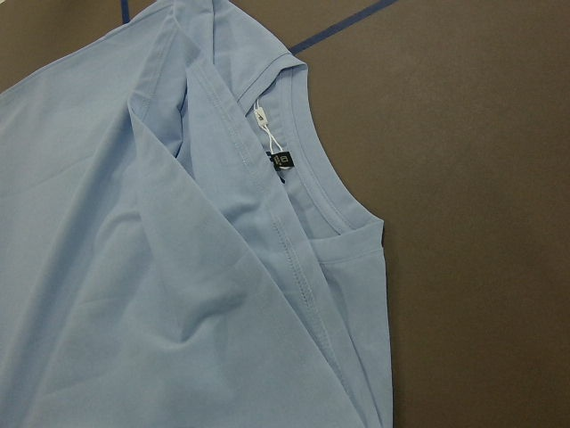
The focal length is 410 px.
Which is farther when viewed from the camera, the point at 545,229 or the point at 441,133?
the point at 441,133

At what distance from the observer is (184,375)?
27.9cm

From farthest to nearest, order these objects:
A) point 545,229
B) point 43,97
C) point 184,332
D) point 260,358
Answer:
point 43,97, point 184,332, point 260,358, point 545,229

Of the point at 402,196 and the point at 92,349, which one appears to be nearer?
the point at 402,196

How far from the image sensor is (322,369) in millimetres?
248

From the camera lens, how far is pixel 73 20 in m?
0.53

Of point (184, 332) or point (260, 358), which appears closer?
point (260, 358)

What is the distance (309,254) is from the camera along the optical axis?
11.05 inches

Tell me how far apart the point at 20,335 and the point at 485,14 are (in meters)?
0.45

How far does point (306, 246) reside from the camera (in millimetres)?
283

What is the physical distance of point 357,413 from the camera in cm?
23.4

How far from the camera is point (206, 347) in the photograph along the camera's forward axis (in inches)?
11.01

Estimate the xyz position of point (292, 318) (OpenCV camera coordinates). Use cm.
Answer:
(0.4, 6.8, 26.5)

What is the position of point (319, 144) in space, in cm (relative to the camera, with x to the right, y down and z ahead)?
(2.5, -5.2, 31.7)

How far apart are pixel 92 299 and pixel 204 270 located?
0.11 m

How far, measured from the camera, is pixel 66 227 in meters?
0.37

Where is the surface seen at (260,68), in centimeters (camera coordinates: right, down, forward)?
(-2.3, -12.9, 36.9)

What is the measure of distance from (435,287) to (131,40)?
42.0cm

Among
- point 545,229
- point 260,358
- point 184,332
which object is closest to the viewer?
point 545,229

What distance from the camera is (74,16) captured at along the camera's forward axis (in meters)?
0.54

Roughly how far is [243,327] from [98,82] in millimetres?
338

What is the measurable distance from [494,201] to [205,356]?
0.21m

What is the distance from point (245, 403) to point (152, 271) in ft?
0.42
